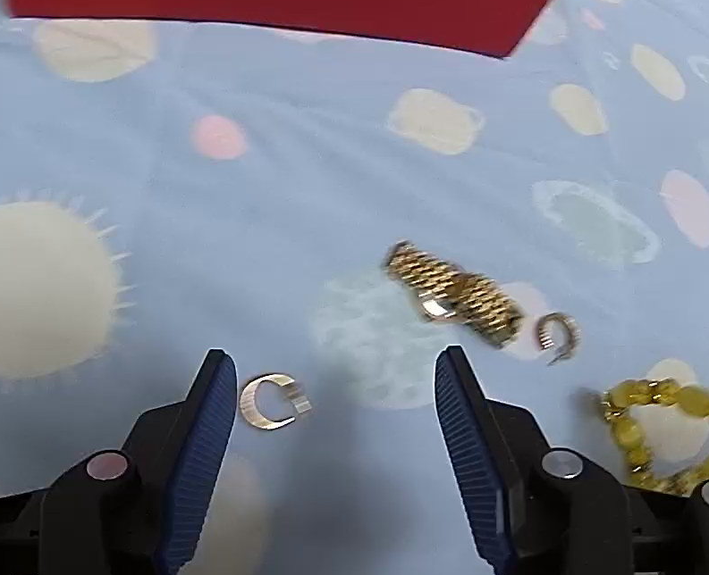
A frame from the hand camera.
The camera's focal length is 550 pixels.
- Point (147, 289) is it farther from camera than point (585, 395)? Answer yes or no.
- no
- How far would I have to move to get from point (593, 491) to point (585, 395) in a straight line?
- 5.3 in
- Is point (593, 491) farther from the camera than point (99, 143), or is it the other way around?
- point (99, 143)
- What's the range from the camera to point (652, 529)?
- 2.8 in
